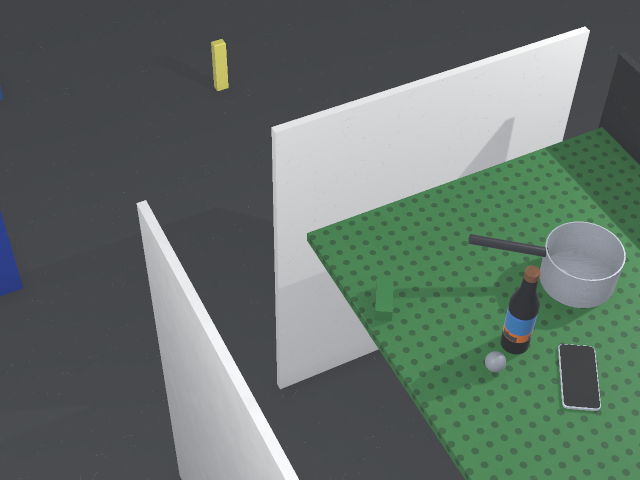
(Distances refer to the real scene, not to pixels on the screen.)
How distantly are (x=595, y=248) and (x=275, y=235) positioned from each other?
30.32 inches

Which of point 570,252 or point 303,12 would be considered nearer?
point 570,252

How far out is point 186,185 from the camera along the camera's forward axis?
3691 mm

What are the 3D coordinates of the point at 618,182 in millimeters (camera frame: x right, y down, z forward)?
(716, -138, 2576)

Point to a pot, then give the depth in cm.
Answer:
(574, 257), 240.8 cm

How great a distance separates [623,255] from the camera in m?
2.299

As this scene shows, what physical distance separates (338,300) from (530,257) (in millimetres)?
704

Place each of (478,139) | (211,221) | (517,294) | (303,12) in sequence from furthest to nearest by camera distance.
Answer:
1. (303,12)
2. (211,221)
3. (478,139)
4. (517,294)

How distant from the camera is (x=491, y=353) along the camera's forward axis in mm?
2184

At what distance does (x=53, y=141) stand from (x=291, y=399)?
138.7 cm

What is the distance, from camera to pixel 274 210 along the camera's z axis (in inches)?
102.04

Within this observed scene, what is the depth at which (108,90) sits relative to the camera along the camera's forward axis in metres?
4.019

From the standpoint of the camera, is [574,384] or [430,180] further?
[430,180]

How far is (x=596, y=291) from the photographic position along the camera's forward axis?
227.5 centimetres

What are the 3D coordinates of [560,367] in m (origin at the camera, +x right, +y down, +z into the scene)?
(0.493, 0.261, 2.202)

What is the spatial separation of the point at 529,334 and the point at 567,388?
13.1cm

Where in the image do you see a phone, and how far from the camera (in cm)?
[579, 377], 218.5 cm

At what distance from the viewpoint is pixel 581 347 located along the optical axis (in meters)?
2.235

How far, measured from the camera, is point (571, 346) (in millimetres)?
2237
